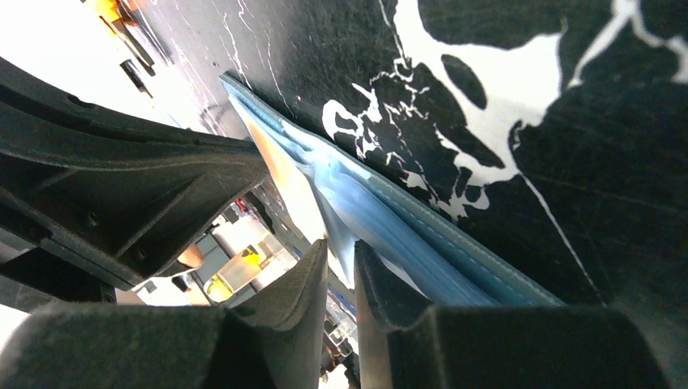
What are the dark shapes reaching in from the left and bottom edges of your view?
Your gripper's fingers
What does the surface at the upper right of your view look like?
It is a dark, shiny surface with irregular white splotches and thin white veins.
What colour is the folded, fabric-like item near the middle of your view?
It is mostly light blue, with a paler, warm-lit part.
I'm trying to figure out if the surface at [503, 195] or the point @ [421, 243] is closer to the camera. Which?
the surface at [503, 195]
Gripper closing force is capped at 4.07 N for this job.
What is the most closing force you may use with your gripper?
4.07 N
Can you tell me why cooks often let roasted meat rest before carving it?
Resting helps the meat hold on to more of its juices when it is cut.
the surface at [470, 170] further than 10 centimeters from cam
no
